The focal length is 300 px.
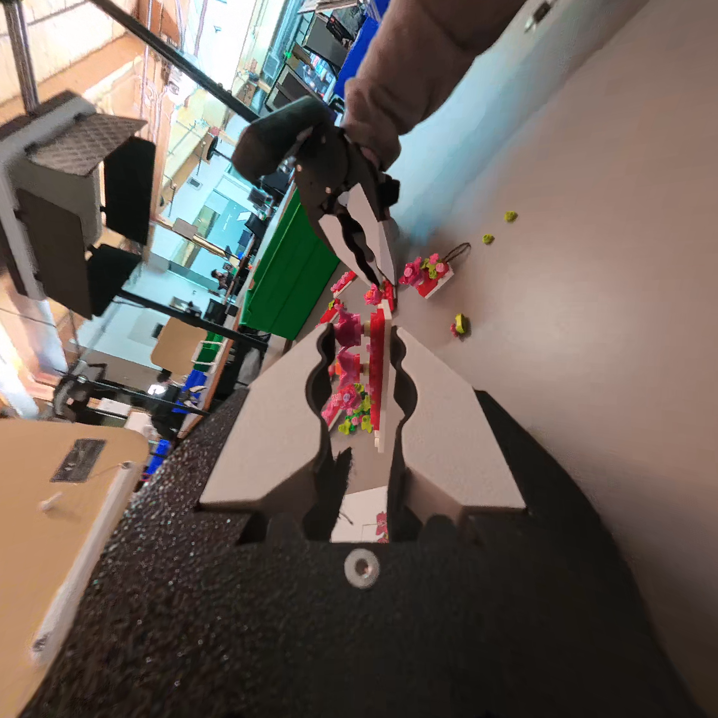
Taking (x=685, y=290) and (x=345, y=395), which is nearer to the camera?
(x=685, y=290)

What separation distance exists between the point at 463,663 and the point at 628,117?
26.7cm

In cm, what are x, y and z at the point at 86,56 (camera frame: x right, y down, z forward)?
(-352.9, -391.1, 389.7)

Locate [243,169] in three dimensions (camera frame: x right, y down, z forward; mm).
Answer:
(-95, -157, 249)

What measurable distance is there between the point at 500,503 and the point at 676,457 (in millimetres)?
95

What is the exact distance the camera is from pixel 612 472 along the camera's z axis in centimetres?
12.1

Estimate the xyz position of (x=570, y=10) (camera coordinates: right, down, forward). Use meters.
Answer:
(0.183, -0.302, 0.261)

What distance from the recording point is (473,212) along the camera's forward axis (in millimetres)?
264

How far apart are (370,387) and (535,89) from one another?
0.994 ft

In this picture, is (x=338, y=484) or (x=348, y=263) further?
(x=348, y=263)

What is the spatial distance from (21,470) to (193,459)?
0.553m

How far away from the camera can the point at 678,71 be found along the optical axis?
161 mm

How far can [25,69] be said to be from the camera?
262.4cm

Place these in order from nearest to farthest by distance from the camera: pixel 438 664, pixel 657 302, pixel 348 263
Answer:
pixel 438 664, pixel 657 302, pixel 348 263

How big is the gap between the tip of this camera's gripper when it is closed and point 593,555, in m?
0.118

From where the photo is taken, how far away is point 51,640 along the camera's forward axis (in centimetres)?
30.1

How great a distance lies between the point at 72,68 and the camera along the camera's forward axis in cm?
372.6

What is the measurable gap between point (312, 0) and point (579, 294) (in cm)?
217.8

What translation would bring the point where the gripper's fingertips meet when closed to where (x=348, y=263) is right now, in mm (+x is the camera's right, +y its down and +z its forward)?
(-12, -91, 181)

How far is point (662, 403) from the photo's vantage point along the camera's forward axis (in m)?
0.116

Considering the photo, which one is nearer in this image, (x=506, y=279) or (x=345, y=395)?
(x=506, y=279)

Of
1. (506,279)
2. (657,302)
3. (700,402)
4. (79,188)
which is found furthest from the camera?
(79,188)

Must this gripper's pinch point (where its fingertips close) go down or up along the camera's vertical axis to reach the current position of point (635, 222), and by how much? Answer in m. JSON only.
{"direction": "up", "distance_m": 0.053}

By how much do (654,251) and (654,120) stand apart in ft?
0.281

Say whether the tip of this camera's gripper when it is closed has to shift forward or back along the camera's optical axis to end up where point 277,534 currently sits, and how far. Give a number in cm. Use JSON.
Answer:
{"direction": "back", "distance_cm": 9.5}

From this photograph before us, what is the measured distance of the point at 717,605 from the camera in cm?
8.9

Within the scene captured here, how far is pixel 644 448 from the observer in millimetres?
116
